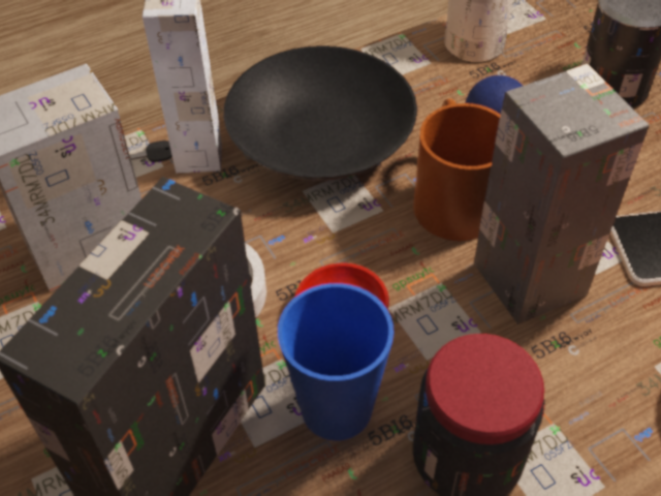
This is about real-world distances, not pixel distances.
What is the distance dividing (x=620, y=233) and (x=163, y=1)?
44.3 cm

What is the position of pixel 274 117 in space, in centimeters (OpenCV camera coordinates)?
(-5.7, -13.2, 88.5)

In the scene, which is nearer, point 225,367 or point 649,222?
point 225,367

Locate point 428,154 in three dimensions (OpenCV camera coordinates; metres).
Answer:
(0.082, -0.078, 0.730)

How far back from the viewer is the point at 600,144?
58.5cm

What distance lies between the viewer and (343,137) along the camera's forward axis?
2.848ft

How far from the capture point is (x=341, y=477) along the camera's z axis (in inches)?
25.48

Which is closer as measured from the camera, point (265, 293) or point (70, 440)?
point (70, 440)

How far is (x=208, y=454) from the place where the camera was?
0.64 metres

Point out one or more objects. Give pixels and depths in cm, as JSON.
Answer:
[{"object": "cup", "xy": [336, 347], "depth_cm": 66.9}, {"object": "can", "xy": [629, 44], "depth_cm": 82.7}, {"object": "box", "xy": [144, 350], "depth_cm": 49.1}]

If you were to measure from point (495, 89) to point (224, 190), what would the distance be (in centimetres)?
27.3

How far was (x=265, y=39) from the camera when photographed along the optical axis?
2155 millimetres

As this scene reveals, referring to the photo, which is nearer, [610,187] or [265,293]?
[610,187]

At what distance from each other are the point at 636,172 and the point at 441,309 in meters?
0.26

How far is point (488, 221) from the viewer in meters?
0.71

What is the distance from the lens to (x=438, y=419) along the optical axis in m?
0.57

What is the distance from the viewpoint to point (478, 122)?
0.78 m

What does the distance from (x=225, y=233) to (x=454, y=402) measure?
184 millimetres
